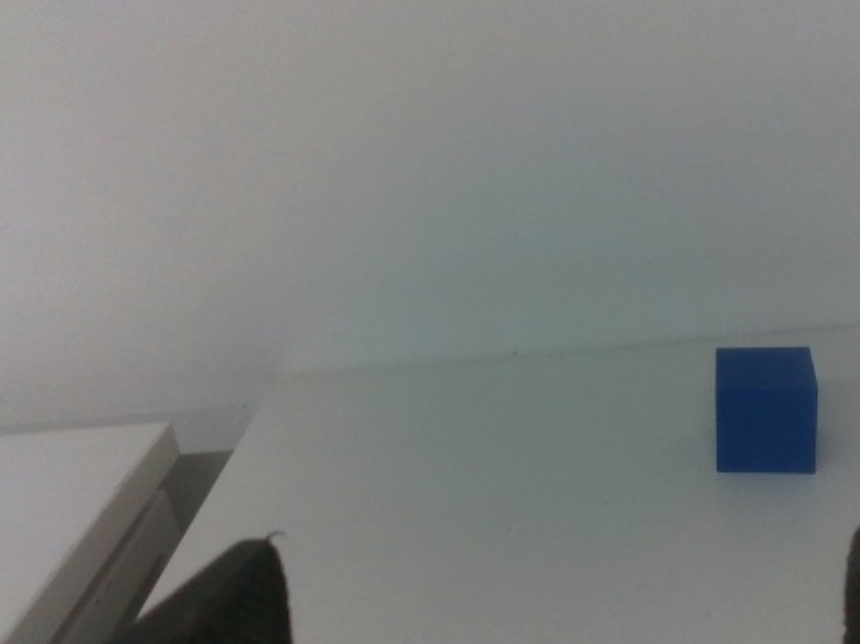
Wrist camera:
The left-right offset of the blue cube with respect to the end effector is 4.5 inches to the right.
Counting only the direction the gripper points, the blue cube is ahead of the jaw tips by 12.9 inches.
